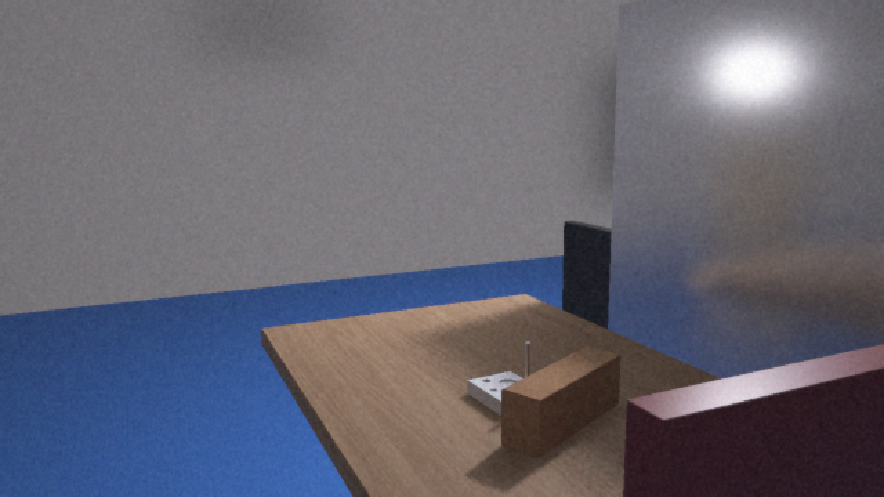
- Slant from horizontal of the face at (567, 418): 90°
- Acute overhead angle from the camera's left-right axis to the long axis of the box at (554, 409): 49°
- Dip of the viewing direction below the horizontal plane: 11°
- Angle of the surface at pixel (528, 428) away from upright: 0°
